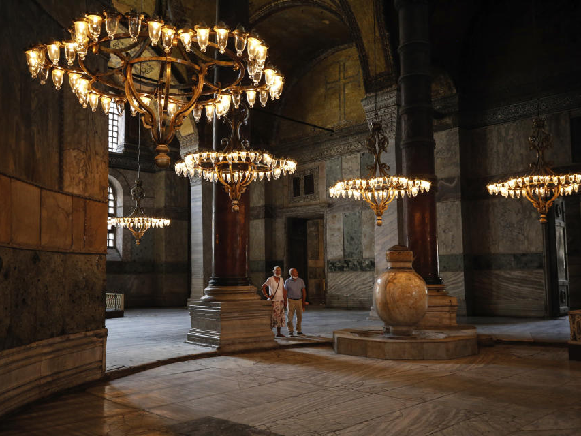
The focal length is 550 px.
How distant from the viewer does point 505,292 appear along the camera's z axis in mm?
14123

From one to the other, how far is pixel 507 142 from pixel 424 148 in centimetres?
466

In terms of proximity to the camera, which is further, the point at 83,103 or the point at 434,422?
the point at 83,103

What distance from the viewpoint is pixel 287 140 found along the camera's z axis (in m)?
20.0

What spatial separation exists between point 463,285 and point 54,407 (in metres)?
11.5

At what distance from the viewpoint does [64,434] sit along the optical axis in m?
4.29

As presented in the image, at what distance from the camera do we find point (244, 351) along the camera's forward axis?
27.4 ft

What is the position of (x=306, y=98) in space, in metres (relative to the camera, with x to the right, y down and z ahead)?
(0.55, -4.22, 19.28)

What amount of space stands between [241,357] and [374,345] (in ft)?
6.28

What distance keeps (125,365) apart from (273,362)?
1.95m

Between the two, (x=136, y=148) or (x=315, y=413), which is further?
(x=136, y=148)

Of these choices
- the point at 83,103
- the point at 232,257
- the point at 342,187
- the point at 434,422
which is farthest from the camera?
the point at 342,187

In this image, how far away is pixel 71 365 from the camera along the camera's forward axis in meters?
5.84

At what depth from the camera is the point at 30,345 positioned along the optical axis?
17.1 feet

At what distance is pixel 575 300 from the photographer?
53.6ft

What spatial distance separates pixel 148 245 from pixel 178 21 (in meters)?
16.1

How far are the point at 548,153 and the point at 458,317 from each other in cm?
471

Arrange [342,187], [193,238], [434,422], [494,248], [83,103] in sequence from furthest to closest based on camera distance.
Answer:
[193,238], [494,248], [342,187], [83,103], [434,422]

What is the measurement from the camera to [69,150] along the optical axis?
20.0ft

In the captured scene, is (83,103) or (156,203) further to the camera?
(156,203)

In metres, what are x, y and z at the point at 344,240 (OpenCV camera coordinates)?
(1.74, 0.72, 17.65)

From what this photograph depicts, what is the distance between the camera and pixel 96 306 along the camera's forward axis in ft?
20.9

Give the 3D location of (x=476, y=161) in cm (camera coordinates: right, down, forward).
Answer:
(510, -156, 1493)
